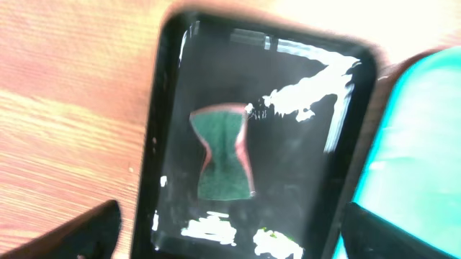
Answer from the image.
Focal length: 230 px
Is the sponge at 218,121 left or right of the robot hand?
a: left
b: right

a

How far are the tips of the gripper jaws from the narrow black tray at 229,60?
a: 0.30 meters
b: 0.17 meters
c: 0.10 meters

b

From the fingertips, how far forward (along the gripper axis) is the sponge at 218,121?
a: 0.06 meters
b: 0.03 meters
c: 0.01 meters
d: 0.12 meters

d

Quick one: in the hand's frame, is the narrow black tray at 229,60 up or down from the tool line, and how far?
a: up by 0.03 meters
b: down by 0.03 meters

a

